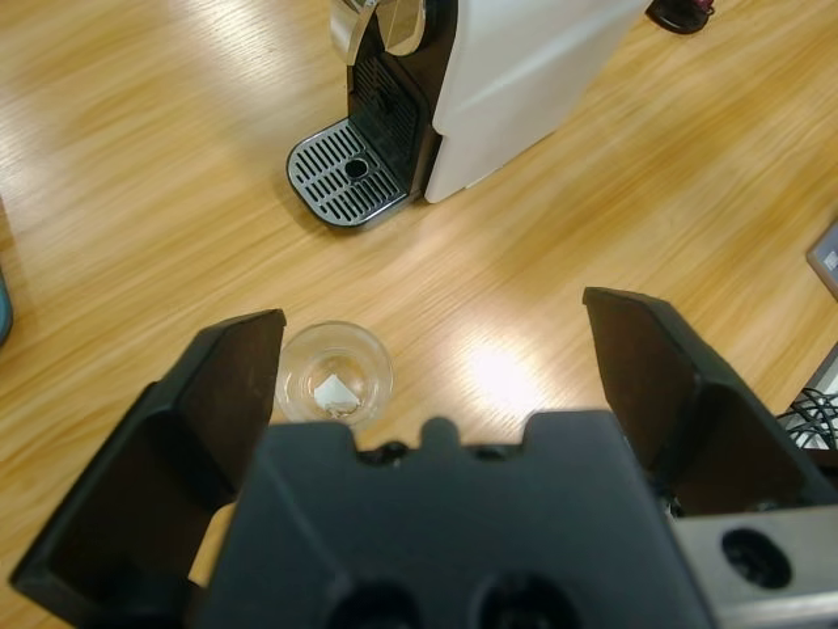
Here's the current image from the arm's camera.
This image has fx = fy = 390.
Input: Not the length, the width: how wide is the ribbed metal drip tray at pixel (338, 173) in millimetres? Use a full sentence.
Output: From the image, the width of the ribbed metal drip tray at pixel (338, 173) is estimated at 74 millimeters.
